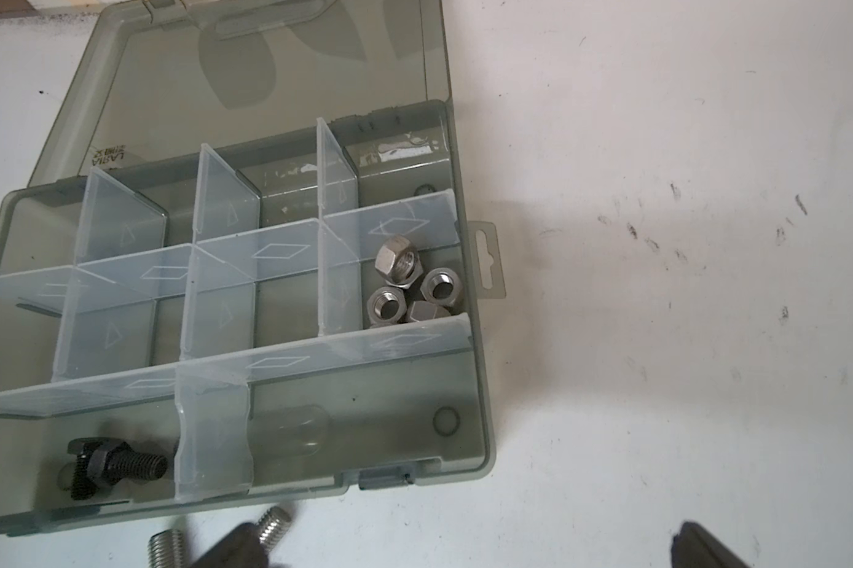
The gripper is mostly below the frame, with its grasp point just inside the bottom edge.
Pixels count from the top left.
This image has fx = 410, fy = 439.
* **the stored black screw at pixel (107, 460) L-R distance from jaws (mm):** 208 to the left
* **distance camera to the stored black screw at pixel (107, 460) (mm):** 242
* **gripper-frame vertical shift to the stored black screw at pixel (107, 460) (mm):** 90 down
